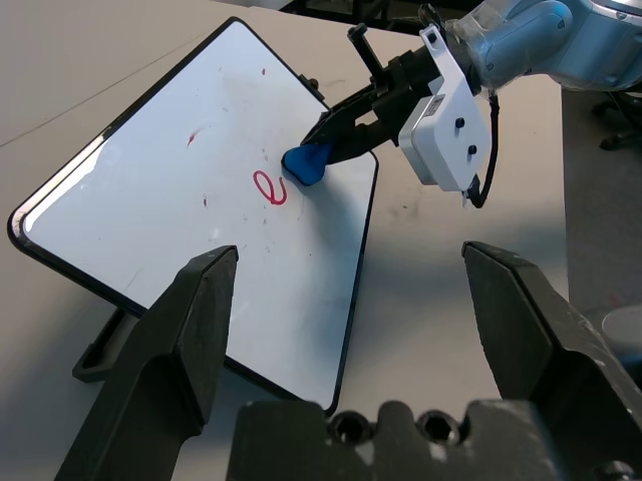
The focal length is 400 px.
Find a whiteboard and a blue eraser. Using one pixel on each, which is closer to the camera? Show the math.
Whiteboard: pixel (171, 187), depth ~ 24.3 cm
Blue eraser: pixel (304, 160), depth ~ 33.0 cm
Depths: 24.3 < 33.0
Closer: whiteboard
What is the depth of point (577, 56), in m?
0.276
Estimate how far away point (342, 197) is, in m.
0.368
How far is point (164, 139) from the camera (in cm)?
25.3
